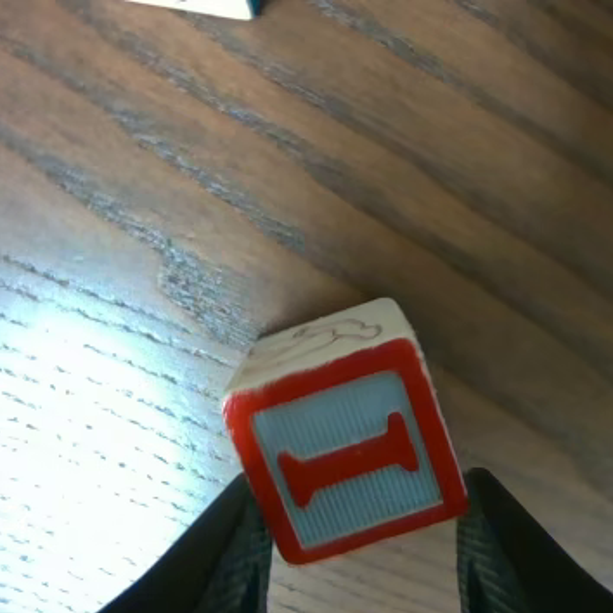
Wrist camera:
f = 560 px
| TCP aim correction toward the block seen at [335, 423] | left: 3 millimeters, then up: 22 millimeters |
